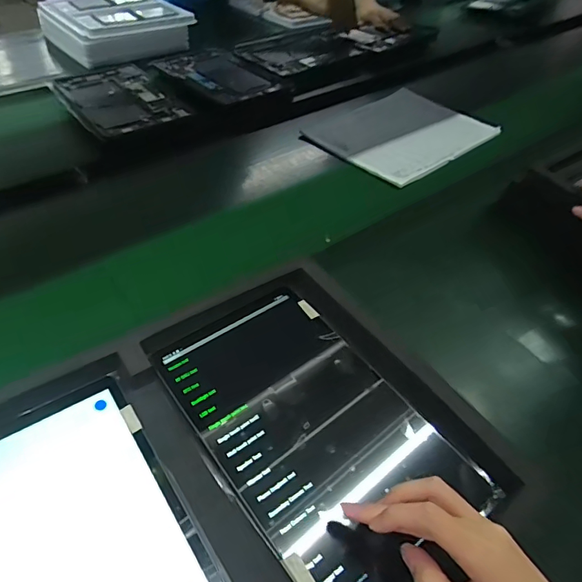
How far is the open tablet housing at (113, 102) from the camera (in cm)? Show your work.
Edge pixels: (51, 86), (192, 115)
Actual size ≈ 25.0 cm
Size in pixels = sqrt((192 - 51)^2 + (115 - 86)^2) = 144 px
Focal length ≈ 450 px
Distance from the camera = focal length * actual size / size in pixels = 450 * 25.0 / 144 = 78.1 cm
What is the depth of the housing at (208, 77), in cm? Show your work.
Edge pixels: (151, 64), (281, 88)
Actual size ≈ 25.3 cm
Size in pixels = sqrt((281 - 151)^2 + (88 - 64)^2) = 132 px
Distance from the camera = focal length * actual size / size in pixels = 450 * 25.3 / 132 = 86.2 cm
